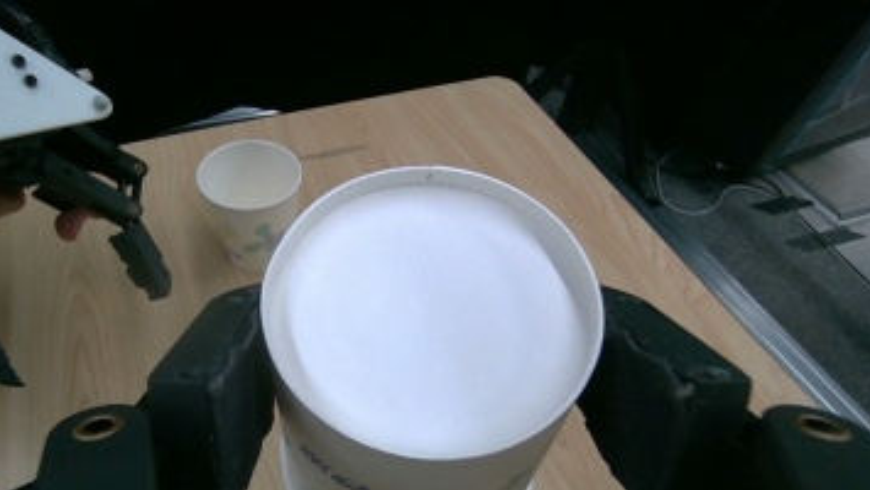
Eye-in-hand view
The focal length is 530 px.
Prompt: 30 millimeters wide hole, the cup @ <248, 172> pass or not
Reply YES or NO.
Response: NO

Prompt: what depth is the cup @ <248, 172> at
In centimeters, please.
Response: 40.4 centimeters

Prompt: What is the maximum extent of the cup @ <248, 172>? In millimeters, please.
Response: 96 millimeters

